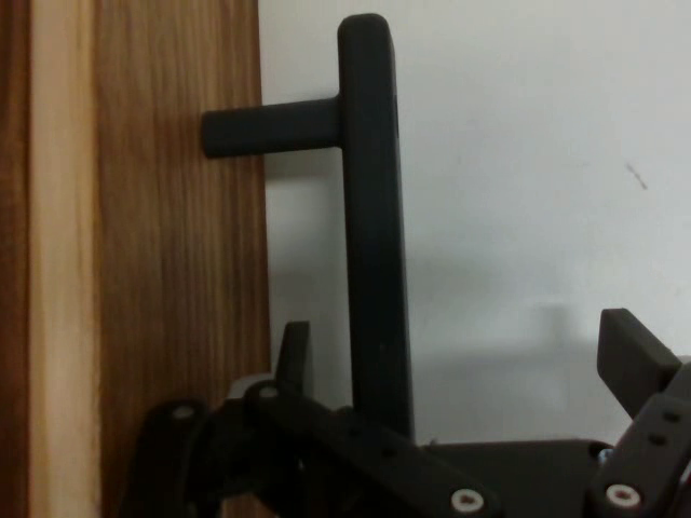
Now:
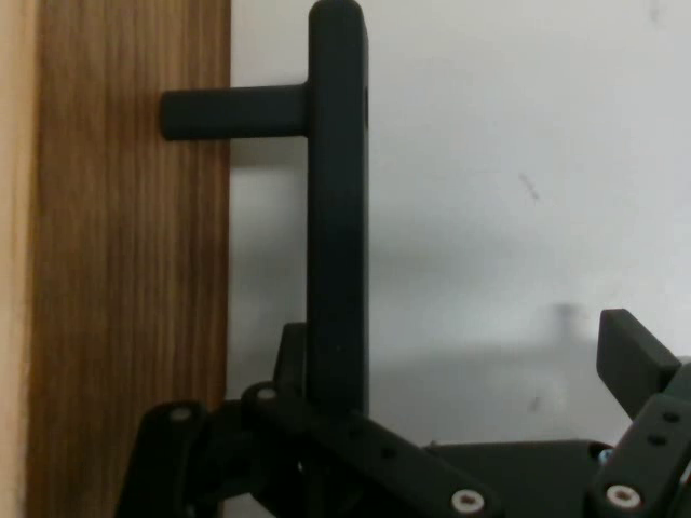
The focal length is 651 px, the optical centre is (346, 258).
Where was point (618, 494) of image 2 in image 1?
on the gripper
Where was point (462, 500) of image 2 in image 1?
on the gripper
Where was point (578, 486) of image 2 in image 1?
on the gripper
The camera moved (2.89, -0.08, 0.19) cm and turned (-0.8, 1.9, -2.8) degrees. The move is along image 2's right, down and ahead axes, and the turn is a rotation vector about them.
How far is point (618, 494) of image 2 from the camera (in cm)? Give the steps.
In image 1: it moves with the camera, so can't triangulate
Depth ≈ 9.4 cm
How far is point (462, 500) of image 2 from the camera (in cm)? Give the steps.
In image 1: it moves with the camera, so can't triangulate
Depth ≈ 9.6 cm
